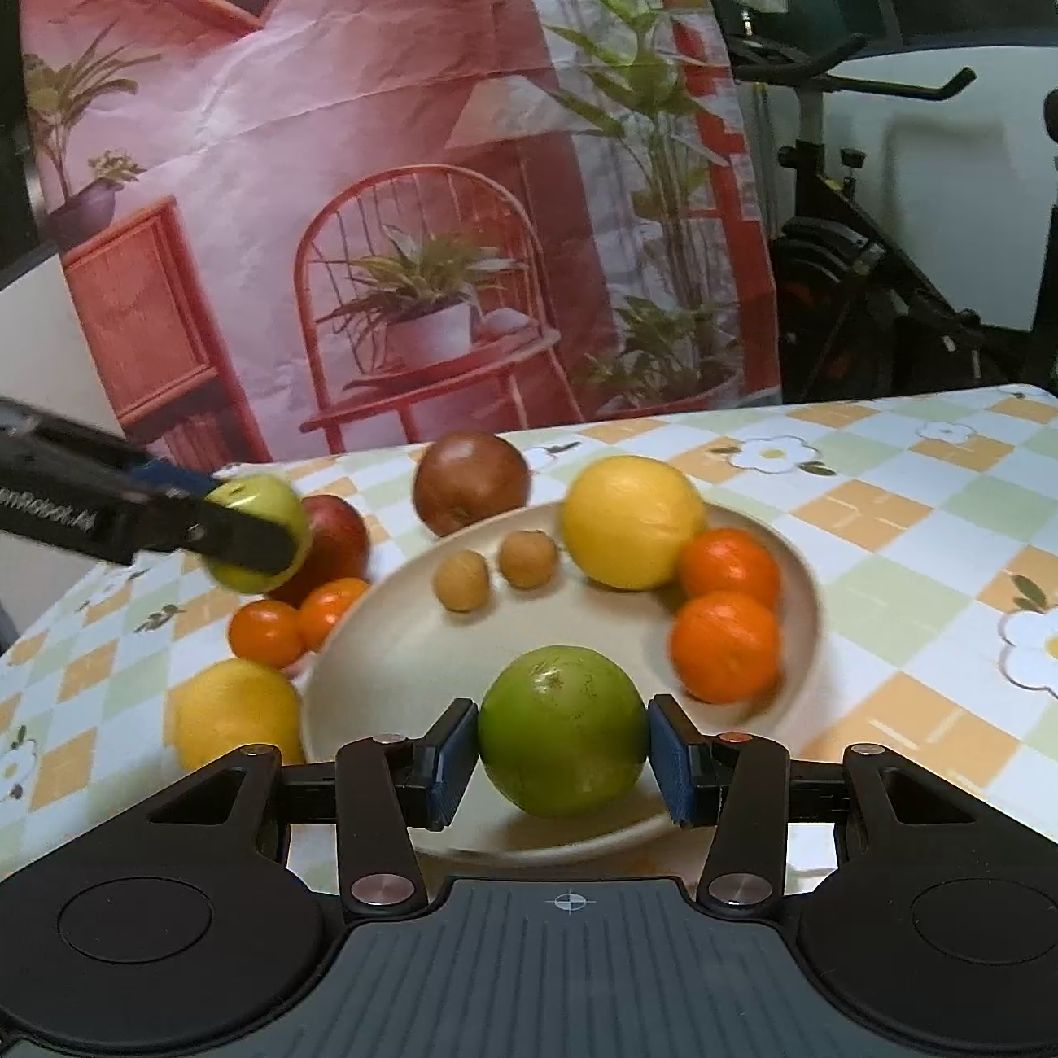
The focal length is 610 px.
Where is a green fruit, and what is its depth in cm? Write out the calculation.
Pixel: (561, 721)
Endpoints: (555, 645), (570, 815)
Size in pixels = √((570 - 555)² + (815 - 645)²) = 171 px
Real size ≈ 3.9 cm
Distance from the camera = focal length · real size / size in pixels = 610 · 3.9 / 171 = 13.9 cm
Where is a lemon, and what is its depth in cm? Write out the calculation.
Pixel: (629, 516)
Endpoints: (592, 579), (665, 463)
Size in pixels = √((665 - 592)² + (579 - 463)²) = 137 px
Real size ≈ 5.6 cm
Distance from the camera = focal length · real size / size in pixels = 610 · 5.6 / 137 = 24.9 cm
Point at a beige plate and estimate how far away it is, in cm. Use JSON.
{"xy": [398, 659], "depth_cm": 25.7}
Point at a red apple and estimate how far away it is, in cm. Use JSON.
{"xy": [339, 538], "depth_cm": 29.1}
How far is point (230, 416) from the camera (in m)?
0.810
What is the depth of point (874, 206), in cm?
112.9
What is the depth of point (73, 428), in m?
0.177
